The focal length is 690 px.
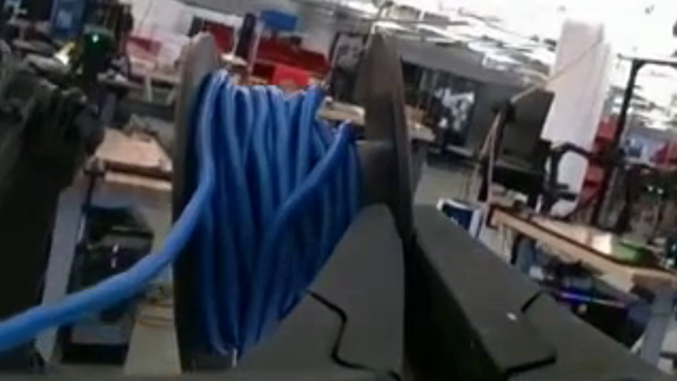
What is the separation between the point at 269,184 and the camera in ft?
0.405

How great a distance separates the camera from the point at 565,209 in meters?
3.599

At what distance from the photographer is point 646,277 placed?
2.871 m

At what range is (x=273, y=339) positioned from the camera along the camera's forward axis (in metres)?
0.065

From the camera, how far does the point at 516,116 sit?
12.356 feet

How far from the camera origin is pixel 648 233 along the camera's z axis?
11.083 feet

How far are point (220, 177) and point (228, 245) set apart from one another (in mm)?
12

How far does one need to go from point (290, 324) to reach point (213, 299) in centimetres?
5.8

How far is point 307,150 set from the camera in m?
0.126

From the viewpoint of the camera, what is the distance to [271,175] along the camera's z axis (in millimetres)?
125

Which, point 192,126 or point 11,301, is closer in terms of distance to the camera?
point 192,126

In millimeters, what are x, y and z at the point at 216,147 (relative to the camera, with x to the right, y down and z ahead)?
(-22, -8, 124)

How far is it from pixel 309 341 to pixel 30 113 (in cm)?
42.7

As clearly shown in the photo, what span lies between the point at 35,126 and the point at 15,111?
0.081 feet

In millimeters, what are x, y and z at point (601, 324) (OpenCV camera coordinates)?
(1181, 594, 3143)

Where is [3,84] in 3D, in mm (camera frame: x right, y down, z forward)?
(-215, -68, 429)

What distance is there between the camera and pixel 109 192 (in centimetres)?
201.7

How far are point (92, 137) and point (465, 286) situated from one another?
0.491m
